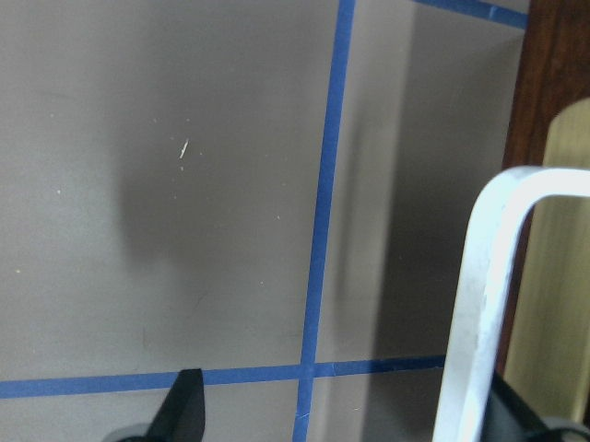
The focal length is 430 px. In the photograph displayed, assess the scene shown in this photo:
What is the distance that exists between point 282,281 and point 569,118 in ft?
0.55

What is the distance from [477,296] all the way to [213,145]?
160mm

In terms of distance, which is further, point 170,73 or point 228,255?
point 228,255

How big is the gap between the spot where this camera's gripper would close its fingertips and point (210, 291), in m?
0.11

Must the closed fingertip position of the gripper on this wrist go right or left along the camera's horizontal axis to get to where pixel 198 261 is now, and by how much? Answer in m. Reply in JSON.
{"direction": "left", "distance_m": 0.069}

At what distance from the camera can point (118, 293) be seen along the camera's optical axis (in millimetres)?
233

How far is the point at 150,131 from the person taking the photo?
0.22 m

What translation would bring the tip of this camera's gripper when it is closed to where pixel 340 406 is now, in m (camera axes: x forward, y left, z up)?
(0.132, -0.017, -0.068)

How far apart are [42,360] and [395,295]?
0.697 ft

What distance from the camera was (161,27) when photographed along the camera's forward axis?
216mm

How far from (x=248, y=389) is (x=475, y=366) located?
17.7 cm

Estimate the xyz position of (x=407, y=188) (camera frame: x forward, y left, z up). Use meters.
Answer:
(0.277, -0.071, 0.022)

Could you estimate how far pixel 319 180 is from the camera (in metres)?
0.26

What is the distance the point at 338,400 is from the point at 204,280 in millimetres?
127

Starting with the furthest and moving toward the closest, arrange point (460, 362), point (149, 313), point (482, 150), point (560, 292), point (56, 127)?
point (482, 150) > point (149, 313) > point (56, 127) > point (560, 292) > point (460, 362)

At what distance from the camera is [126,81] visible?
215mm

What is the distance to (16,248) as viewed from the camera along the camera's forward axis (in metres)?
0.21

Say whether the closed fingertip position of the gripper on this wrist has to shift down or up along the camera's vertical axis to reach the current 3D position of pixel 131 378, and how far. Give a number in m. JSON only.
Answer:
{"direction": "down", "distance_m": 0.032}

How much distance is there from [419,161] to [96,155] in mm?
191

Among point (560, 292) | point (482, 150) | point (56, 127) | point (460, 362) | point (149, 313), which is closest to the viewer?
point (460, 362)

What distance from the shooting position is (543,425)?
11.0cm

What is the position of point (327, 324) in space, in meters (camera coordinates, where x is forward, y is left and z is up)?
(0.277, -0.020, -0.066)

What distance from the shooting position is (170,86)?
22.2cm

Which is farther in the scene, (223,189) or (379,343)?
(379,343)

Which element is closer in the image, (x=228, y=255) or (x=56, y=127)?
(x=56, y=127)

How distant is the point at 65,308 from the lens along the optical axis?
226 mm

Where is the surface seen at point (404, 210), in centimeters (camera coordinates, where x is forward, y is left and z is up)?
(27.9, -7.0, 0.8)
